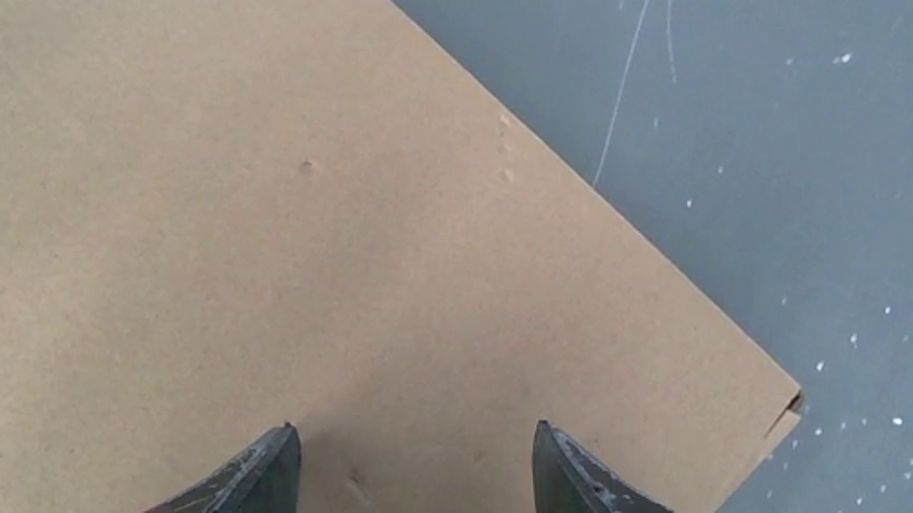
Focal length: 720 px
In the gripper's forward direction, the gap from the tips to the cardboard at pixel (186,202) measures 5.7 cm.
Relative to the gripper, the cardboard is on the left.
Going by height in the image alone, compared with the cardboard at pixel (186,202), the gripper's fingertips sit lower.
